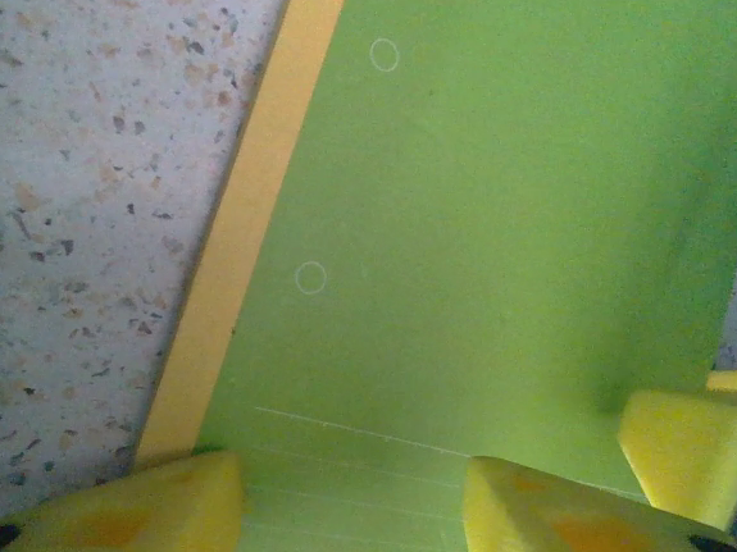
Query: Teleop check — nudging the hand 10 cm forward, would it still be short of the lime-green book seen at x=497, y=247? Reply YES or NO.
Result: NO
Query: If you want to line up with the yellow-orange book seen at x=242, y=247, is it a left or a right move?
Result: Left, as far as I can tell.
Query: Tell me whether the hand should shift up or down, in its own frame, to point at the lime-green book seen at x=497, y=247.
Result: It's up in the gripper's frame.
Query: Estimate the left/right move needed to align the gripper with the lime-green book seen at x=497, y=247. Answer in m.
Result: Probably 0.034 m to the right.
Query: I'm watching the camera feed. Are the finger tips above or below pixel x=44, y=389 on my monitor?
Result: The finger tips appear below pixel x=44, y=389 in the image.
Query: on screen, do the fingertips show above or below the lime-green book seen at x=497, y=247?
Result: The fingertips appear below the lime-green book seen at x=497, y=247 in the image.
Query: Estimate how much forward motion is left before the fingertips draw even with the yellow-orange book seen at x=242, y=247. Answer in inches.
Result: The yellow-orange book seen at x=242, y=247: 0.7 in.
